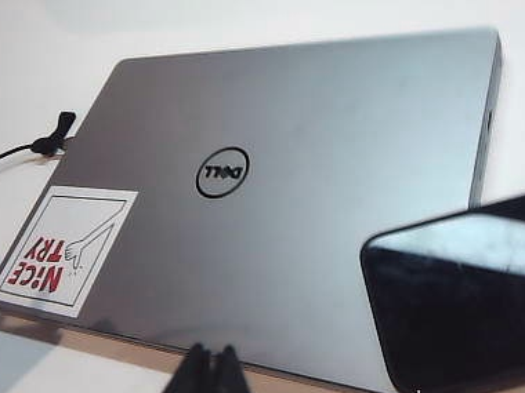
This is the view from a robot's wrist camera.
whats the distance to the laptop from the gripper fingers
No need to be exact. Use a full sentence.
The Euclidean distance from the gripper fingertips to the laptop is 31 cm.
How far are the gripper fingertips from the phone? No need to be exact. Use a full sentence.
The gap from the gripper tips to the phone is around 22 cm.
